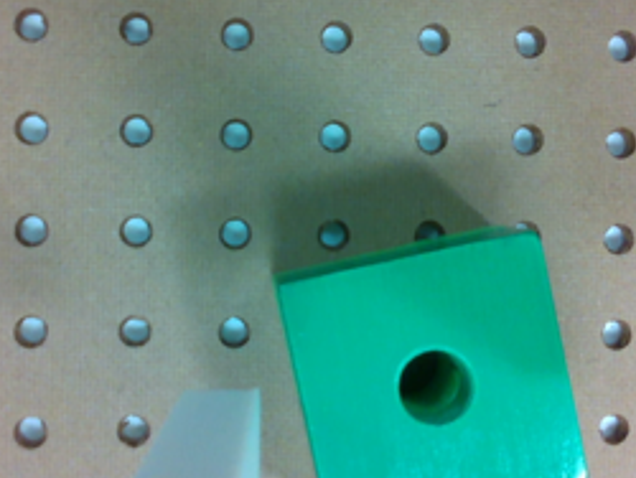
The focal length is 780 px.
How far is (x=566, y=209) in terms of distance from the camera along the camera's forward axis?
0.681 feet

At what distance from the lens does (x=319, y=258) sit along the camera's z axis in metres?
0.201

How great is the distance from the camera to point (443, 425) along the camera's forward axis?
0.576ft

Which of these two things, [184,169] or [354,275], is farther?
[184,169]

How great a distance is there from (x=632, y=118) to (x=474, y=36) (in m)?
0.047

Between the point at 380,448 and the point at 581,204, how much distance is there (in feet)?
0.280

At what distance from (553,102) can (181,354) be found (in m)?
0.116

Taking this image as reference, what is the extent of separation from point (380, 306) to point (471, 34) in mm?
79

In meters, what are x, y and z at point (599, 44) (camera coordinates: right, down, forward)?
(0.074, -0.051, 0.206)

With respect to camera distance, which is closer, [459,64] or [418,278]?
[418,278]

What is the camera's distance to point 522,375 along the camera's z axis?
0.177m

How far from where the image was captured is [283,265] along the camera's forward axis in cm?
20.1

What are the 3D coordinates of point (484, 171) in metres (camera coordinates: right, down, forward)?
(0.044, -0.018, 0.205)

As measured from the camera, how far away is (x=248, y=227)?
19.9cm

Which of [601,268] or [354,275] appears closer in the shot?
[354,275]

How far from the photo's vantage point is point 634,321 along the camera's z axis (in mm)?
212

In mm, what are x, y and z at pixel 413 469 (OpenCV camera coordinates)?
(21, 51, 176)

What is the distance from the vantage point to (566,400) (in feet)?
0.585

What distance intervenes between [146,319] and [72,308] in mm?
18

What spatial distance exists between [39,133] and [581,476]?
0.152m

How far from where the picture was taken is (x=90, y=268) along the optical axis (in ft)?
0.641
